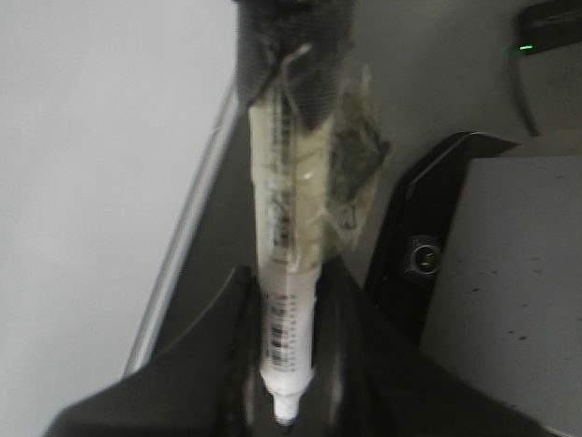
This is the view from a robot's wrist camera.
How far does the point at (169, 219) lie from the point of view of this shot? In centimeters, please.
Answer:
The z-distance from the camera to the point at (169, 219) is 32.1 centimeters.
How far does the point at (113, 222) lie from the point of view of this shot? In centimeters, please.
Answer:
The z-distance from the camera to the point at (113, 222) is 28.6 centimeters.
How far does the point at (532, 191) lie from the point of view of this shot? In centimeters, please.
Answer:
The z-distance from the camera to the point at (532, 191) is 63.0 centimeters.
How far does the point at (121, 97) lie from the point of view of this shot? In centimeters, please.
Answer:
The z-distance from the camera to the point at (121, 97) is 26.6 centimeters.
